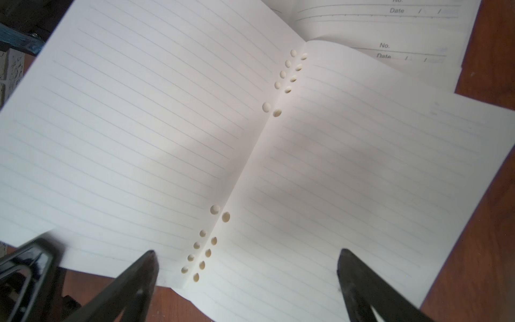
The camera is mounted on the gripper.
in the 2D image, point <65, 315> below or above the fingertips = below
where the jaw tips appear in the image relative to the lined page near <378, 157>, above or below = below
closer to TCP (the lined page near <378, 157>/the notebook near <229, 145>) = notebook
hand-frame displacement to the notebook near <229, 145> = 1.9 cm to the left, 2.5 cm up, 8.5 cm forward
